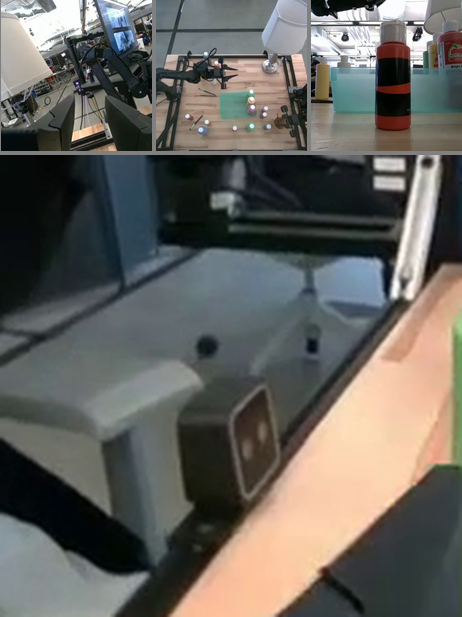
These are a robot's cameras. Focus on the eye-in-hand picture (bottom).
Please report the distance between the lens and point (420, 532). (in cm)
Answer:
About 8.2 cm
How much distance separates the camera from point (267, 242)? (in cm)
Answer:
About 84.9 cm
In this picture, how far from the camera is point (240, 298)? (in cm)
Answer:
About 326.6 cm
